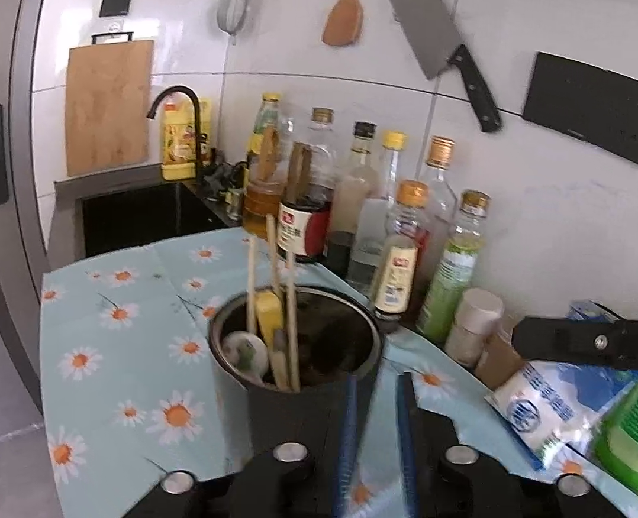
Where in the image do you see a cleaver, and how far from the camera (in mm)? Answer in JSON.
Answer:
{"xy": [435, 41], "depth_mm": 419}

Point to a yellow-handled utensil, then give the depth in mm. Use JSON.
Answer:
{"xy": [270, 313], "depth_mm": 242}

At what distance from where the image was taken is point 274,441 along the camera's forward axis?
0.187 m

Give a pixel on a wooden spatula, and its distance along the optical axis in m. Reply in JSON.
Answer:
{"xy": [347, 11], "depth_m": 0.543}

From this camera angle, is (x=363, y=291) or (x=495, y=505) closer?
(x=495, y=505)

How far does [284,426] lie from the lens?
179 millimetres

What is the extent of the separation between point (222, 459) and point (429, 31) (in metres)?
0.567

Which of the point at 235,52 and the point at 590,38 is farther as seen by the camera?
the point at 235,52

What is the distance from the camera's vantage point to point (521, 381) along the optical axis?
13.11 inches

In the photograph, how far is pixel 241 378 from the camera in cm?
17.3

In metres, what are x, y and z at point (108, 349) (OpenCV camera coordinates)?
(-0.266, 0.102, 0.390)

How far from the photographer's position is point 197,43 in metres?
0.913

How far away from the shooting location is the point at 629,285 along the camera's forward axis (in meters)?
0.288

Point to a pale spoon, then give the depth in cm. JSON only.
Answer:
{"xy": [246, 351], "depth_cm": 23.0}

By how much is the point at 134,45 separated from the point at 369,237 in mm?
870

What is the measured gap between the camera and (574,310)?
33.7 cm

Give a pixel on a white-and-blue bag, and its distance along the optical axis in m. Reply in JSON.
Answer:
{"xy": [548, 407], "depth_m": 0.311}

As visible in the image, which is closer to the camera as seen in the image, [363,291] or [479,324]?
[479,324]

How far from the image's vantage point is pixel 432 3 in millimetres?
404

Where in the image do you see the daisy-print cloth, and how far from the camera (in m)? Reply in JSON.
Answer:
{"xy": [104, 372], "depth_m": 0.357}

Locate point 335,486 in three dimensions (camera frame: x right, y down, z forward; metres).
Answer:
(0.002, 0.049, 0.068)

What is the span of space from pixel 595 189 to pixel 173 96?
1029 mm

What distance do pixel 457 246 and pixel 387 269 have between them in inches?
3.56
